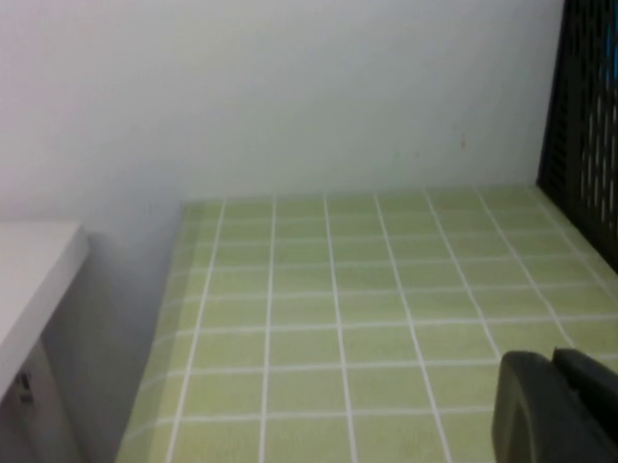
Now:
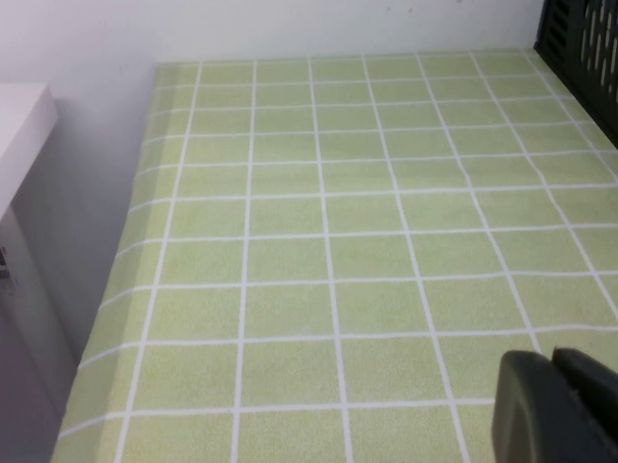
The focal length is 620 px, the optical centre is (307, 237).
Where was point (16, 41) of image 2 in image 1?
[56, 183]
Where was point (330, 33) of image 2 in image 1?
[344, 172]
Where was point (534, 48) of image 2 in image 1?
[536, 184]
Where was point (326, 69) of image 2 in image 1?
[340, 205]
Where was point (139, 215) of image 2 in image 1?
[163, 347]
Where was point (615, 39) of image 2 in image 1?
[611, 181]
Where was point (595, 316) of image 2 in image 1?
hidden
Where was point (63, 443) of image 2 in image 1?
out of view
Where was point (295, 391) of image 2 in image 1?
out of view
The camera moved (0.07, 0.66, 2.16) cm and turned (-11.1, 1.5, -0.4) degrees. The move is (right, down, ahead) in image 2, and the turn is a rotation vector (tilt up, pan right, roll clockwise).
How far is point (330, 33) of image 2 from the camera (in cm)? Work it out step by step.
Match in image 1: (344, 172)
Lens distortion: small
Without the rotation = (344, 172) rotated by (11.1, -1.5, 0.4) degrees = (330, 47)
Disparity in y = 47 − 33 = 14 px
Pixels from centre = 47 − 237 = -190 px
Depth = (focal length × move down − pixels from centre × move ahead) ÷ disparity = (620 × 0.66 − (-190) × 2.16) ÷ 14 = (409.2 − (-410.4)) ÷ 14 = 819.6 ÷ 14 = 58.5 cm
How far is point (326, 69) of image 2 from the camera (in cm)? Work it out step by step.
Match in image 1: (340, 205)
Lens distortion: small
Without the rotation = (340, 205) rotated by (11.1, -1.5, 0.4) degrees = (325, 82)
Disparity in y = 82 − 69 = 13 px
Pixels from centre = 82 − 237 = -155 px
Depth = (focal length × move down − pixels from centre × move ahead) ÷ disparity = (620 × 0.66 − (-155) × 2.16) ÷ 13 = (409.2 − (-334.8)) ÷ 13 = 744 ÷ 13 = 57.2 cm
